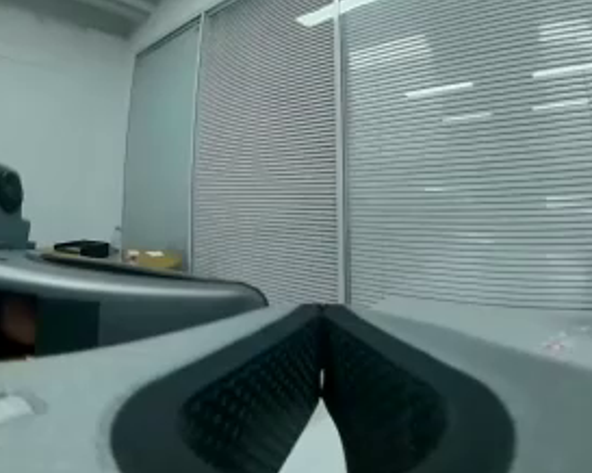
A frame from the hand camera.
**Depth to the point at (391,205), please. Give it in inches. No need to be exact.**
~48 in

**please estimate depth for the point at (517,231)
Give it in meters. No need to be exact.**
~0.96 m

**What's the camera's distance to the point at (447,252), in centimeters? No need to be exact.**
~112 cm

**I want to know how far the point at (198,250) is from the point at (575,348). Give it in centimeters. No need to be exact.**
~186 cm

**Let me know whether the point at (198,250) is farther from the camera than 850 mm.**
yes

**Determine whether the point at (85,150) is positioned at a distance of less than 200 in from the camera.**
yes

